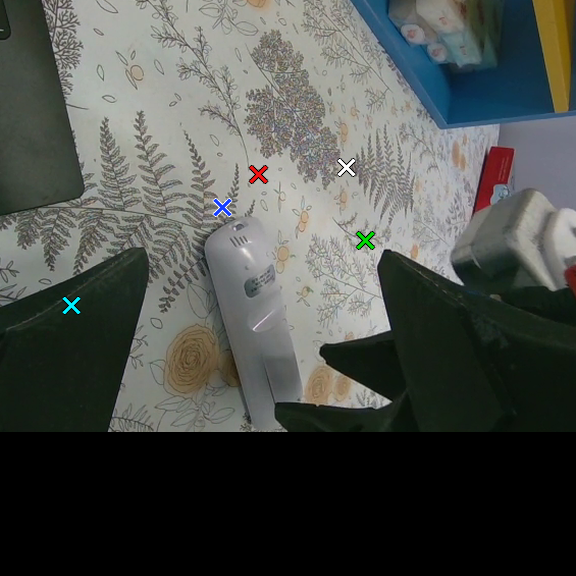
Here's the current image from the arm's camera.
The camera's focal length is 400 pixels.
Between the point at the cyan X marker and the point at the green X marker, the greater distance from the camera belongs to the point at the green X marker.
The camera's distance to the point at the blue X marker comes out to 24.3 centimetres.
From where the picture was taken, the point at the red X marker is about 26.7 centimetres away.
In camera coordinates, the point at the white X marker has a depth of 35.8 centimetres.
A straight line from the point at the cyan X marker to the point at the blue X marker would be 15.3 centimetres long.
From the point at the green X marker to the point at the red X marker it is 16.5 centimetres.
